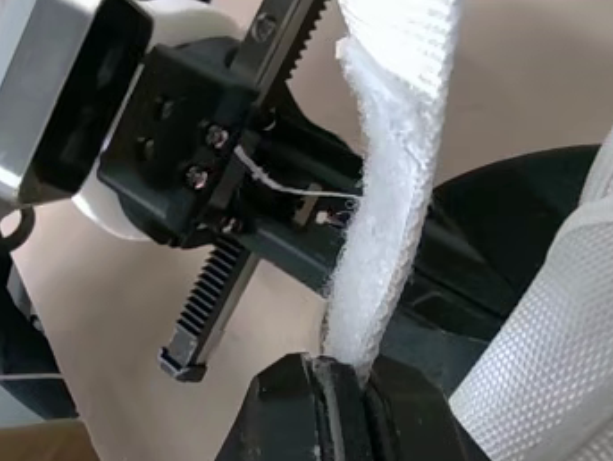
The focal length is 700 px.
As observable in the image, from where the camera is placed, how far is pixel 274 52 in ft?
0.53

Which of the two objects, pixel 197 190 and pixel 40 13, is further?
pixel 197 190

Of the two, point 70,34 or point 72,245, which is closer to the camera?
point 70,34

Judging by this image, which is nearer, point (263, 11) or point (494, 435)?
point (494, 435)

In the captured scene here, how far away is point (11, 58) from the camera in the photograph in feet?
0.36

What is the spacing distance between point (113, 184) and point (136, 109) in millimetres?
17

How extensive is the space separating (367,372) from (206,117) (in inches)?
3.29

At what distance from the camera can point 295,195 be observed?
0.17 metres

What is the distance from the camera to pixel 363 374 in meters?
0.09

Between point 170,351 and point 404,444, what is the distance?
5.10 inches

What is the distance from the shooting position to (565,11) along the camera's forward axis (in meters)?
0.21

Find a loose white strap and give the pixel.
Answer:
[404,104]

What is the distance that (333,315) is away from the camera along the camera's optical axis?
102 mm

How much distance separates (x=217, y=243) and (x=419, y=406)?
0.11 metres

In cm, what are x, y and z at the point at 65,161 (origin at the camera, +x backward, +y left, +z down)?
(-13.5, 4.7, -1.3)

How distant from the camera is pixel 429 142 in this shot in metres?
0.08

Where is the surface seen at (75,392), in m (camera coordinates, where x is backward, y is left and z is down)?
(-0.331, 0.113, 0.079)

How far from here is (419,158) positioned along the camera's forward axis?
0.08 meters
